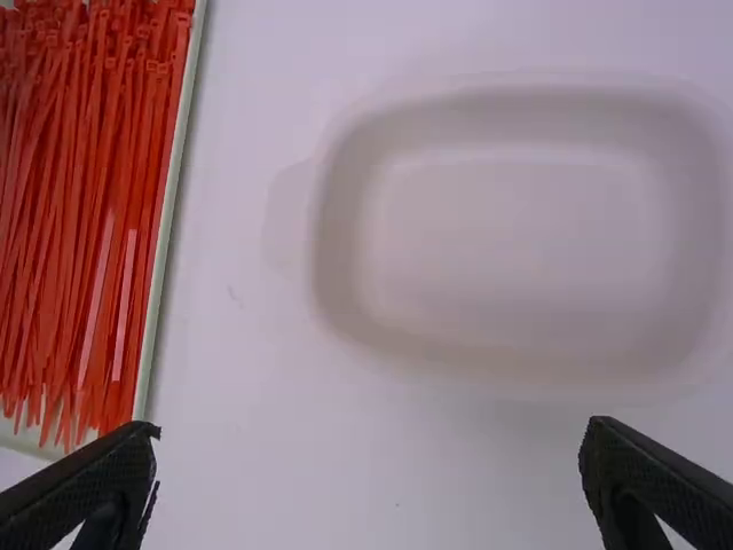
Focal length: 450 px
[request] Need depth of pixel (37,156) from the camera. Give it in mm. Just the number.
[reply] 346
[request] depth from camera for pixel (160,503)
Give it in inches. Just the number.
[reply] 11.5
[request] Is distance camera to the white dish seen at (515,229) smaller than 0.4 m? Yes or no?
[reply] yes
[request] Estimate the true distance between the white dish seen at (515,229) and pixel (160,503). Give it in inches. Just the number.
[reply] 11.1
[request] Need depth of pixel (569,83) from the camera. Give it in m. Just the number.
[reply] 0.204
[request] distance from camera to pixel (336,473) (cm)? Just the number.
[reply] 25.6
